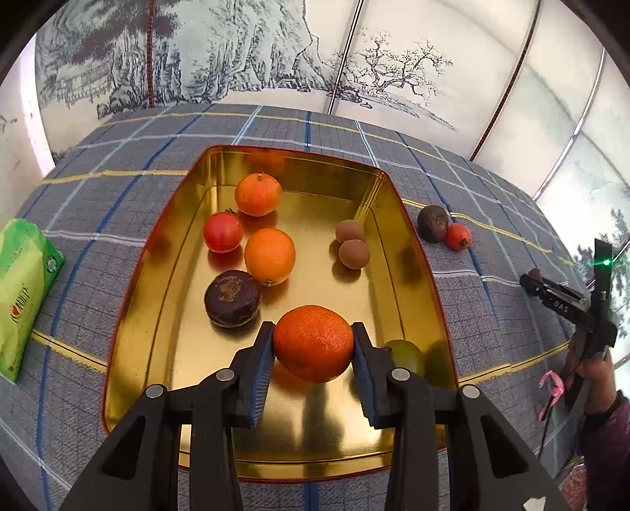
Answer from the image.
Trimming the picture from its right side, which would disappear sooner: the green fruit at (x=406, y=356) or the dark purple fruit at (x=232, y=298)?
The green fruit.

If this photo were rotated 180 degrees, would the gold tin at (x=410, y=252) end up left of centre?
Yes.

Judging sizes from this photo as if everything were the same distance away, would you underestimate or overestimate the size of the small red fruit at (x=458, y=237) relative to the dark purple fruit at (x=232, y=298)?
Underestimate.

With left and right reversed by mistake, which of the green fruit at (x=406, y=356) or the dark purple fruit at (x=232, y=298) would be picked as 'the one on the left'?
The green fruit.

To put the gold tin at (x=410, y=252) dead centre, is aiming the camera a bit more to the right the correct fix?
Yes.

